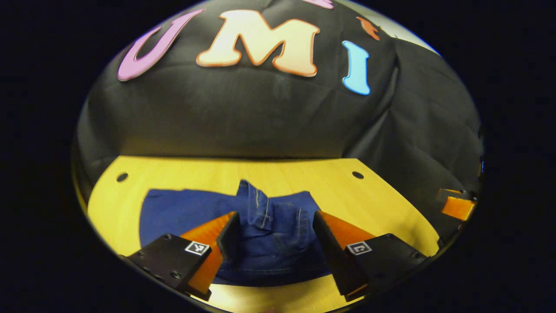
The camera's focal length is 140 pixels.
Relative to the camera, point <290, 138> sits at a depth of 46.1 centimeters.
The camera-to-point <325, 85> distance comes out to 37.0 centimeters.
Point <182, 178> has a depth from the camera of 32.6 centimeters.
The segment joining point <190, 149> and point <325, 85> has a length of 49.2 centimeters.
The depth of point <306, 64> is 31.1 centimeters.
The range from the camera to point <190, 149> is 38.4 centimeters.
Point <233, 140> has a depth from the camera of 40.7 centimeters.
